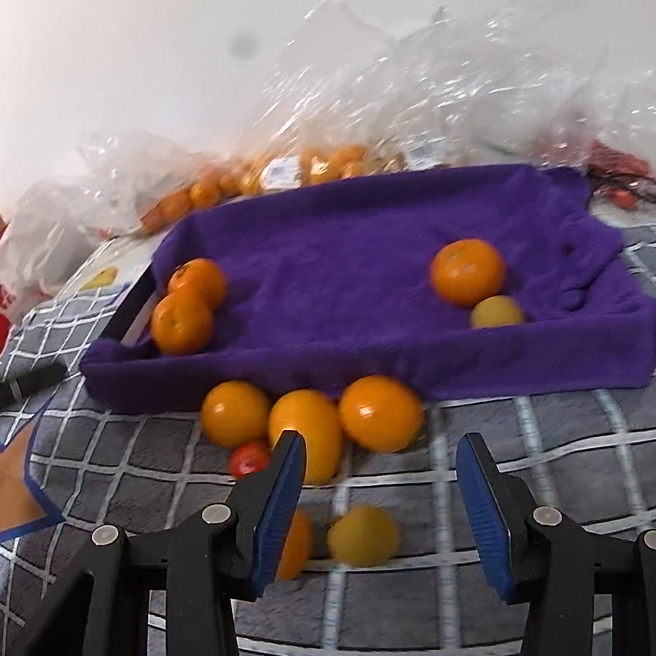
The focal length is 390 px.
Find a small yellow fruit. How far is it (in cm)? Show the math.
Position in the image: (496, 312)
Edge pixels: (470, 314), (520, 308)
Size in the image = √((520 − 470)² + (314 − 308)²) = 50 px
Real size ≈ 2.6 cm
Distance = focal length × real size / size in the image = 390 × 2.6 / 50 = 20.3 cm
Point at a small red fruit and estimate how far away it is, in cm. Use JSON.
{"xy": [248, 458], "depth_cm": 15.4}
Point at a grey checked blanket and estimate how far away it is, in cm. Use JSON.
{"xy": [653, 449], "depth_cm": 13.8}
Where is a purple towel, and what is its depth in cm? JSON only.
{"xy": [360, 243], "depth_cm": 29.2}
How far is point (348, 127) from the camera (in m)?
0.38
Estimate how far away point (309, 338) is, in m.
0.22
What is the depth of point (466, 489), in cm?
10.2
